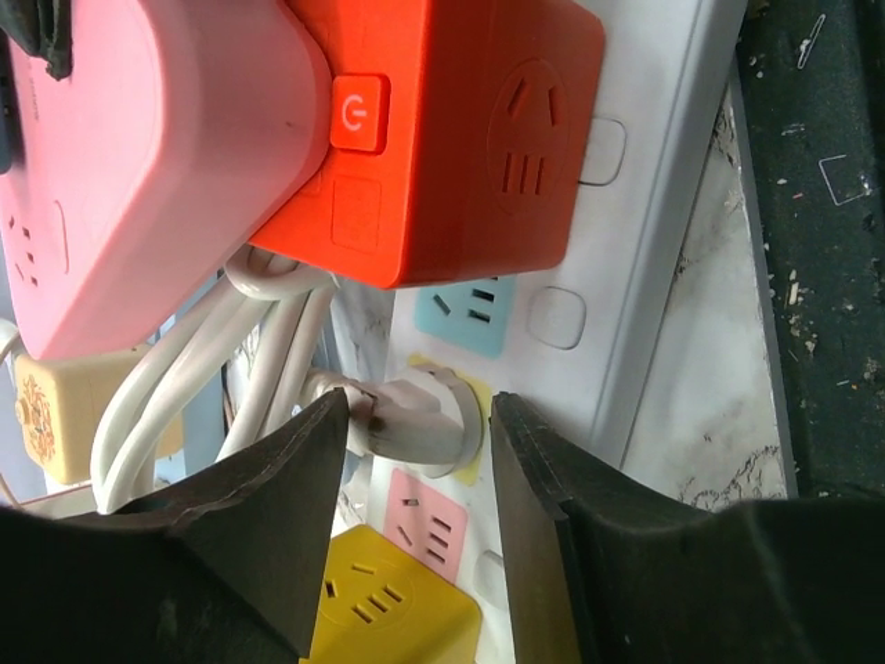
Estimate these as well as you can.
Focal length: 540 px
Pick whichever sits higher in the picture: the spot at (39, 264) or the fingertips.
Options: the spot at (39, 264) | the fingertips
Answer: the spot at (39, 264)
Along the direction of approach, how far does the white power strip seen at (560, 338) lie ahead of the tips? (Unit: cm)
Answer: 0.8 cm
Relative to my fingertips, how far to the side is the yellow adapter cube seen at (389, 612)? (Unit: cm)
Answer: Left 1.0 cm
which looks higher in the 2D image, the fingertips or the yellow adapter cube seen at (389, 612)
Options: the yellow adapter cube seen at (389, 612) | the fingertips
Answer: the fingertips
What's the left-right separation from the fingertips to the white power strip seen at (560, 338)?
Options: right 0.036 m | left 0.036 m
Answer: right 0.036 m
